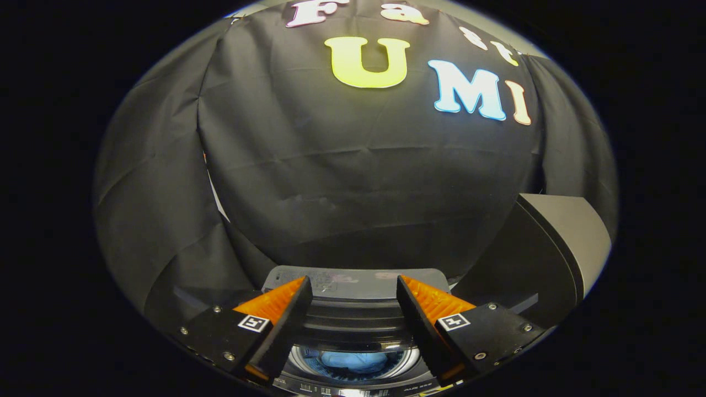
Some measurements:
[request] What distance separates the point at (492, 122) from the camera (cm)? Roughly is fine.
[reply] 54 centimetres
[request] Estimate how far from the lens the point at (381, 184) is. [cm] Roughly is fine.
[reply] 68 centimetres
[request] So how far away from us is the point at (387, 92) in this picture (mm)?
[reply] 529 millimetres
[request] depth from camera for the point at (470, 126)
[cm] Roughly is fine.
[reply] 57 centimetres
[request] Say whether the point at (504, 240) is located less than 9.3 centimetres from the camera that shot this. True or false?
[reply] false
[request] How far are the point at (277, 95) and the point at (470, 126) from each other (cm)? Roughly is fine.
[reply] 75 centimetres
